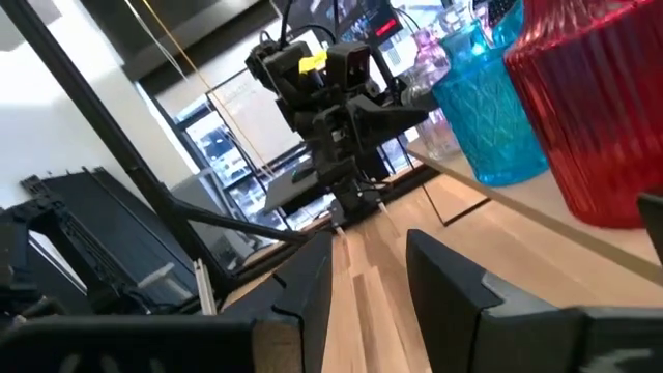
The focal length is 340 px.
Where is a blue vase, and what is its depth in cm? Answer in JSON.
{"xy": [474, 93], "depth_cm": 21.4}
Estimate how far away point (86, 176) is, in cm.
320.2
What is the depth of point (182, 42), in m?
3.441
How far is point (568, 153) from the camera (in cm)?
14.7
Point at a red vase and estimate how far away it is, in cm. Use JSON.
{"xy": [583, 58], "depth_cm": 12.2}
